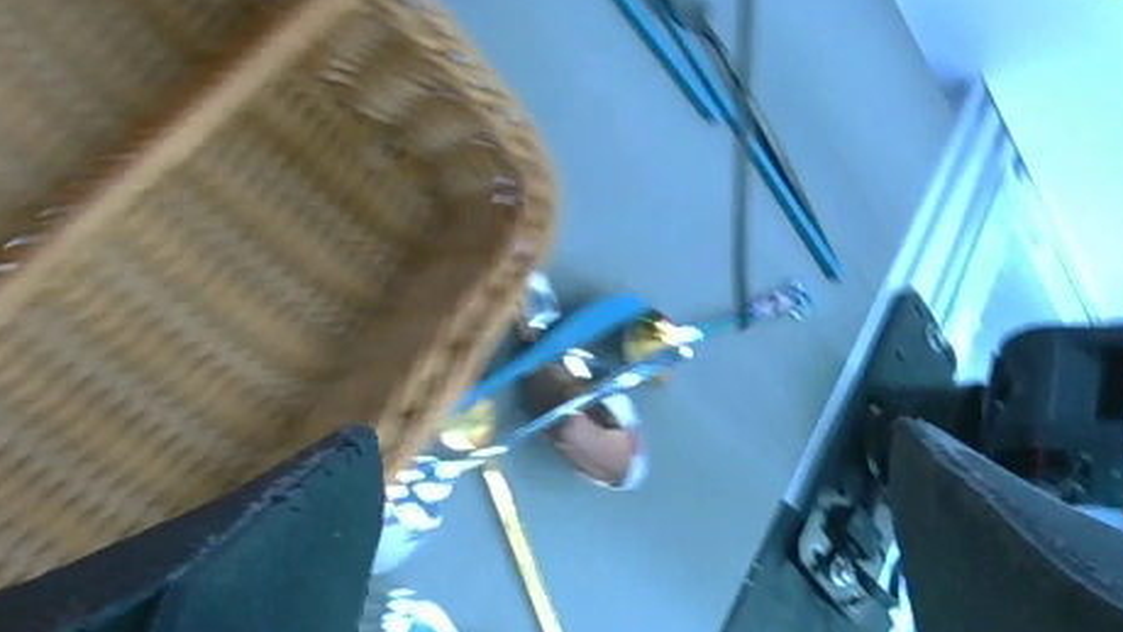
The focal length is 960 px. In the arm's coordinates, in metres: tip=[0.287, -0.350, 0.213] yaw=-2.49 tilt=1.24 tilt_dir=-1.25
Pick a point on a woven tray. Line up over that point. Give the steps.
Woven tray: at (191, 201)
Spot straight below the gripper: (207, 499)
Error right in the image: about -0.015 m
Error up in the image: about 0.089 m
Image right, in the arm's axes = (cos(yaw), sin(yaw)) = (cos(-2.49), sin(-2.49)) = (-0.795, -0.606)
Image up, in the arm's axes = (-sin(yaw), cos(yaw)) = (0.606, -0.795)
Move = error right * image right + error up * image up = -0.015 * (-0.795, -0.606) + 0.089 * (0.606, -0.795) = (0.066, -0.062) m
New position = tip + move = (0.287, -0.350) + (0.066, -0.062) = (0.353, -0.412) m
Length of the move = sqrt(0.066^2 + (-0.062)^2) = 0.091 m
Lined up before moving (within 0.02 m)? 0.091 >= 0.02, so no
